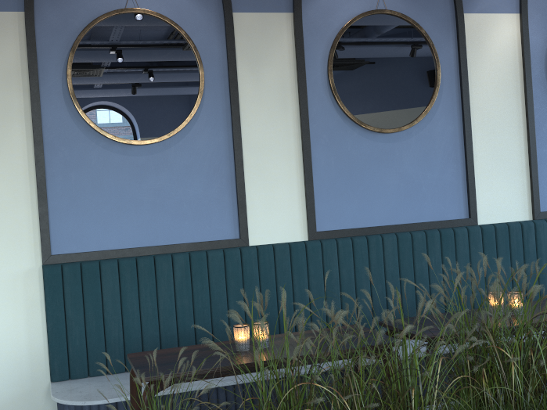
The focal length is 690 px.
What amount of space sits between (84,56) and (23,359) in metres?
1.87

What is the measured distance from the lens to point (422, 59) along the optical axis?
4.94 metres

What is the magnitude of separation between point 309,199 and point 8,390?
2.22 metres

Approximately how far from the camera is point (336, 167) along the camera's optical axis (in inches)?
187

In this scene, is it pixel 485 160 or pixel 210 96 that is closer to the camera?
pixel 210 96

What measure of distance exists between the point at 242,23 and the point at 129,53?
2.54 feet

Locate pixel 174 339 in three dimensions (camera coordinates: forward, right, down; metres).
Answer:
(4.31, -0.62, 0.84)

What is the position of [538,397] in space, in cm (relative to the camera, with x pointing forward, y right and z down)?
(287, 107, 78)

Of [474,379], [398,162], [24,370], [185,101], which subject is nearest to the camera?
[474,379]

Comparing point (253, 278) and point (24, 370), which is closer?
point (24, 370)

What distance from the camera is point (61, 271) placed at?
411 cm

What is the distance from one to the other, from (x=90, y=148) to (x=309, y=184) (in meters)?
1.45

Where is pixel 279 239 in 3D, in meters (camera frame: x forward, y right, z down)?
(4.62, 0.04, 0.23)

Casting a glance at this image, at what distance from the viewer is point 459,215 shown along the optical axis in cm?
504

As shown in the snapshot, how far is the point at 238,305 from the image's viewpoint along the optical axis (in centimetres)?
444

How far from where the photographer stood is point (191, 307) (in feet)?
14.3

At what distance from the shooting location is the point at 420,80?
4.93m

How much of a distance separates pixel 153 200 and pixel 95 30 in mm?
1111

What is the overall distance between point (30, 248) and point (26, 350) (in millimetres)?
610

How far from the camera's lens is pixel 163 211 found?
14.3 ft

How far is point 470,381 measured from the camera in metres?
2.79

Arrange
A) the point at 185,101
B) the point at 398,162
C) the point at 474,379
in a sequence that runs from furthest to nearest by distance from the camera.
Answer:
1. the point at 398,162
2. the point at 185,101
3. the point at 474,379
